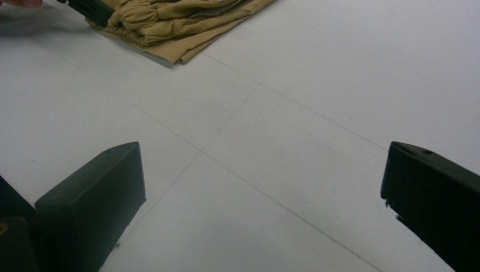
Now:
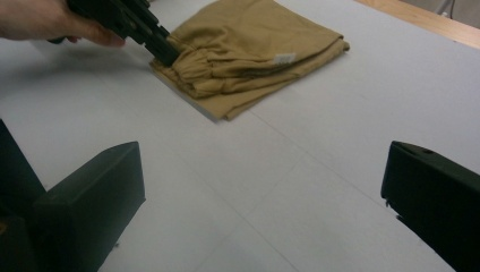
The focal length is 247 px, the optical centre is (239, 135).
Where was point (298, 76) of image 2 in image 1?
[249, 13]
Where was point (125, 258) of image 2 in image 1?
hidden
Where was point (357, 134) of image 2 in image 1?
[313, 61]
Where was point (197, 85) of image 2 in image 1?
[144, 30]
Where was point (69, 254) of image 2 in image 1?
on the gripper
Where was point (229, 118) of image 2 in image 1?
[183, 61]
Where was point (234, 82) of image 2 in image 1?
[183, 22]
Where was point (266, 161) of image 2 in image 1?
[226, 97]
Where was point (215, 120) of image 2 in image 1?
[170, 65]
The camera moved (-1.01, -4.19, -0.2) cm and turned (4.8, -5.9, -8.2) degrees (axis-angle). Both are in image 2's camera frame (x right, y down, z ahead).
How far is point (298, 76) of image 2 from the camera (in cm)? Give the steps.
Same point in image 1: (249, 13)
Lens distortion: small
Corrected for the turn = (249, 13) rotated by (-4.8, 5.9, 8.2) degrees = (289, 41)
Disparity in y = 41 - 76 = -35 px
Pixels from centre = 41 - 135 = -94 px
Depth = (focal length × move down - pixels from centre × move ahead) / disparity = (247 × (-4.19) - (-94) × (-0.2)) / (-35) = (-1034.93 - 18.8) / (-35) = -1053.73 / (-35) = 30.1 cm
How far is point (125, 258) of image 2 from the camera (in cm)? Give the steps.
Same point in image 1: hidden, so can't triangulate
Depth by eye ≈ 19.2 cm
